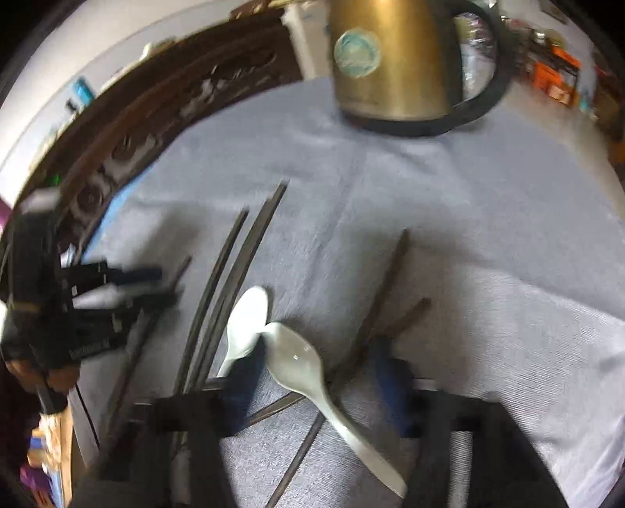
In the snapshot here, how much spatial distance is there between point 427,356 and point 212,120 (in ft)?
1.645

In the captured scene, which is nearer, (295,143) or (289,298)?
(289,298)

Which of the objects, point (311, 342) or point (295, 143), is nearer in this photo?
point (311, 342)

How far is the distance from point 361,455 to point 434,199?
19.5 cm

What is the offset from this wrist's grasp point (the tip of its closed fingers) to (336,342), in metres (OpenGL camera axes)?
(0.012, -0.006, -0.018)

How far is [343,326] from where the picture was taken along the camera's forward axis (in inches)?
5.92

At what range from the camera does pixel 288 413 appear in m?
0.133

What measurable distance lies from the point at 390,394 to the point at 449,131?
0.284m

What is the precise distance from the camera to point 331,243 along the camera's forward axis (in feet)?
0.588

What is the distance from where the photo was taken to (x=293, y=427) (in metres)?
0.128

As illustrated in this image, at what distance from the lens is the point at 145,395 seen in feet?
0.512

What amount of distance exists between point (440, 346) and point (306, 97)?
0.400m

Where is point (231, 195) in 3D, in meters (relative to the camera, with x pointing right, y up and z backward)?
(-0.091, 0.085, -0.234)

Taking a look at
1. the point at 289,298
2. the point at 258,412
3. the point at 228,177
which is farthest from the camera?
the point at 228,177

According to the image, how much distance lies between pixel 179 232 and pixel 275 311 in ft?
0.515

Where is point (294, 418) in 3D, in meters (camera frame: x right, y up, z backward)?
(-0.014, -0.089, -0.131)

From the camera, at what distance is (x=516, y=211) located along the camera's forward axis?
0.506 feet

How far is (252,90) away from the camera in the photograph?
48.6 cm

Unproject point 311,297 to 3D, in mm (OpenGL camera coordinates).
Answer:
(-3, -15, -164)

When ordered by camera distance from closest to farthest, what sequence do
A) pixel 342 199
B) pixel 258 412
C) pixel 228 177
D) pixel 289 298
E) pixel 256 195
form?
1. pixel 258 412
2. pixel 289 298
3. pixel 342 199
4. pixel 256 195
5. pixel 228 177

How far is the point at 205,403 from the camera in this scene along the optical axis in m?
0.069

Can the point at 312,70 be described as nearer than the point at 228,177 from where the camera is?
No

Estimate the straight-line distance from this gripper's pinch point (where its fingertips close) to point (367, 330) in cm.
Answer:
3.5

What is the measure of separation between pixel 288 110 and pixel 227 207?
0.204m

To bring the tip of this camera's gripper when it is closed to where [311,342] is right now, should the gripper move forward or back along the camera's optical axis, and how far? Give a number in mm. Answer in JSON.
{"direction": "forward", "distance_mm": 21}

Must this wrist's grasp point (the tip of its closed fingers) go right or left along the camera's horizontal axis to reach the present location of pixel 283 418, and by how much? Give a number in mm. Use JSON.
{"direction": "left", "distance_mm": 22}

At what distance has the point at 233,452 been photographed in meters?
0.126
